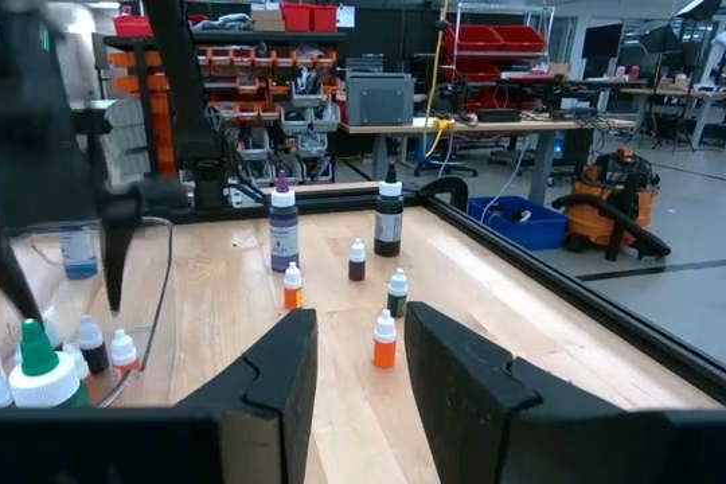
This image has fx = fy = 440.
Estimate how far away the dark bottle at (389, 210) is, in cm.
58.2
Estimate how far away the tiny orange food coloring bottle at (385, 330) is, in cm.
35.7
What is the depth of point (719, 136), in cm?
433.7
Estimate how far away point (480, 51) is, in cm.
328.6
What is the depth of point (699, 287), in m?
2.021
